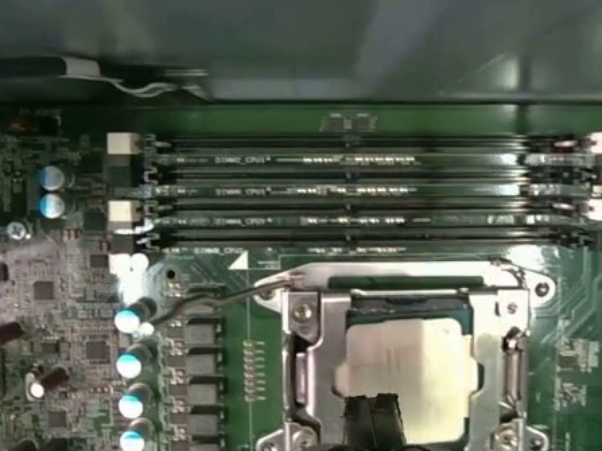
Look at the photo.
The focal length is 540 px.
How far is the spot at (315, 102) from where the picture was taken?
17.5 cm
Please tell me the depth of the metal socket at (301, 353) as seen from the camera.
18.1 cm
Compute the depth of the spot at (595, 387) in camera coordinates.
18.3 cm
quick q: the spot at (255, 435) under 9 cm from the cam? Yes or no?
No
